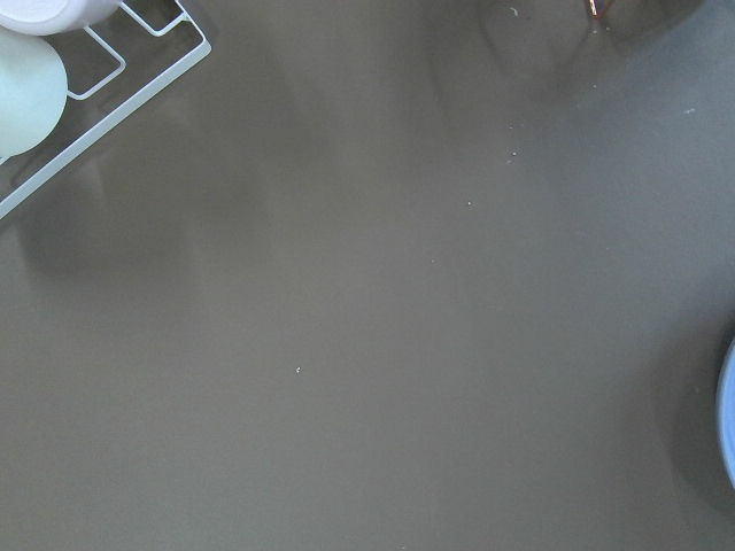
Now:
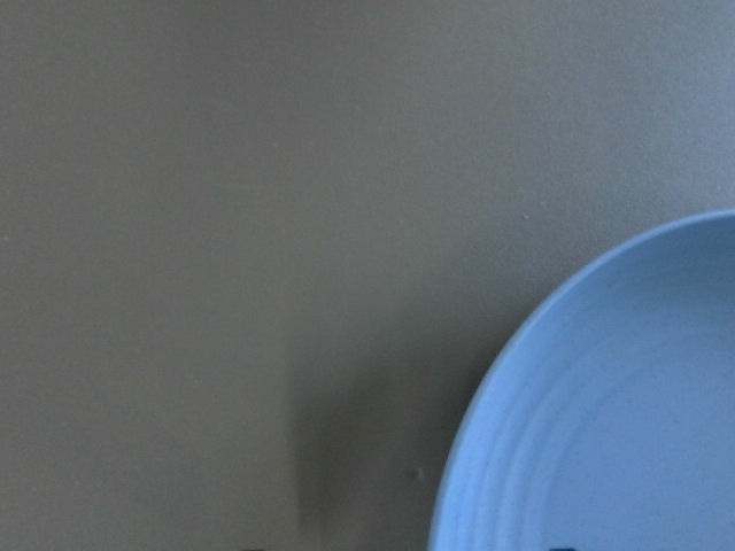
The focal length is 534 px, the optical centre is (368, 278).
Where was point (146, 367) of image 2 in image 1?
[566, 356]
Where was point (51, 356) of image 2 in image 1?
[526, 356]
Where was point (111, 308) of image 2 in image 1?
[547, 332]
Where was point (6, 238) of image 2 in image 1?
[498, 308]
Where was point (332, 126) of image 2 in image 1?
[630, 233]
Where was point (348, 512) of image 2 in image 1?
[665, 410]
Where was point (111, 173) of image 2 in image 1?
[536, 272]
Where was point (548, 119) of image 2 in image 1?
out of view
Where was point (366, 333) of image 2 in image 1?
[661, 329]
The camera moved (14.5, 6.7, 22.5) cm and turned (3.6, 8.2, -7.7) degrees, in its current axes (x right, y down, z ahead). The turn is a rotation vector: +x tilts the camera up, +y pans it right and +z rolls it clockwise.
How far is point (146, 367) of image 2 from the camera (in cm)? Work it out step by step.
Match in image 1: (566, 356)
Lens distortion: small
Corrected for the turn = (566, 356) rotated by (-3.6, -8.2, 7.7) degrees = (471, 407)
Parallax in x = 471 - 146 = 325 px
Pixels from centre = 471 - 368 = 103 px
Depth = (focal length * move right - pixels from centre * move ahead) / parallax = (534 * 14.5 - 103 * 22.5) / 325 = (7743 - 2317.5) / 325 = 5425.5 / 325 = 16.7 cm
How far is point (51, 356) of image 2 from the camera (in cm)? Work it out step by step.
Match in image 1: (526, 356)
Lens distortion: small
Corrected for the turn = (526, 356) rotated by (-3.6, -8.2, 7.7) degrees = (434, 403)
Parallax in x = 434 - 51 = 383 px
Pixels from centre = 434 - 368 = 66 px
Depth = (focal length * move right - pixels from centre * move ahead) / parallax = (534 * 14.5 - 66 * 22.5) / 383 = (7743 - 1485) / 383 = 6258 / 383 = 16.3 cm
